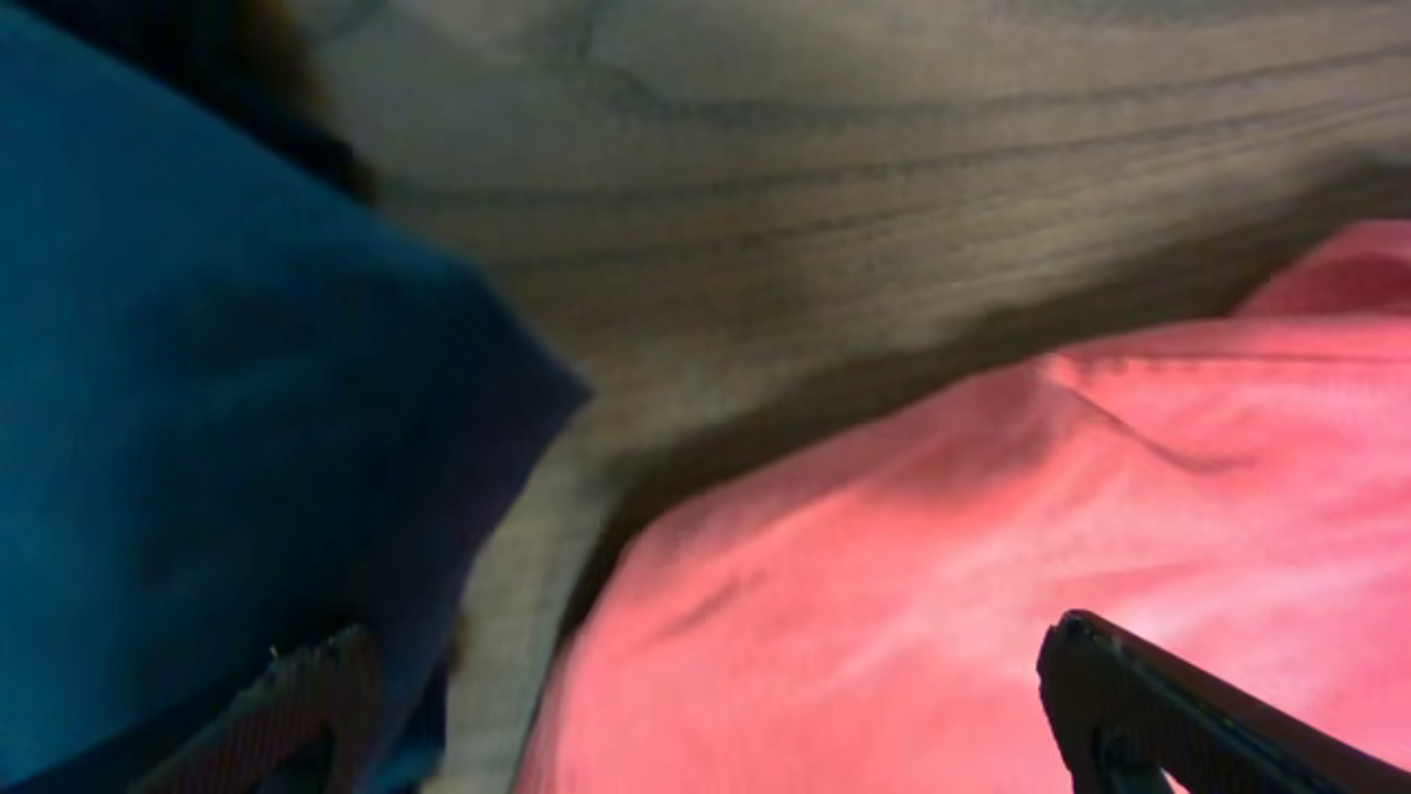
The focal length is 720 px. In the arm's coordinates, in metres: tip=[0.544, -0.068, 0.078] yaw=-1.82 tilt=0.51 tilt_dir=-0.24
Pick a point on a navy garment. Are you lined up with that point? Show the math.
Navy garment: at (287, 400)
Where the gripper would land: (707, 565)
Error right in the picture ≈ -0.054 m
Error up in the picture ≈ 0.033 m
Picture right, in the arm's axes = (cos(yaw), sin(yaw)) = (cos(-1.82), sin(-1.82)) = (-0.247, -0.969)
Picture up, in the arm's axes = (-sin(yaw), cos(yaw)) = (0.969, -0.247)
Move = error right * picture right + error up * picture up = -0.054 * (-0.247, -0.969) + 0.033 * (0.969, -0.247) = (0.045, 0.044) m
Target = tip + move = (0.544, -0.068) + (0.045, 0.044) = (0.589, -0.024) m
Distance to move = sqrt(0.045^2 + 0.044^2) = 0.063 m
Lined up (within 0.02 m)? 0.063 >= 0.02, so no
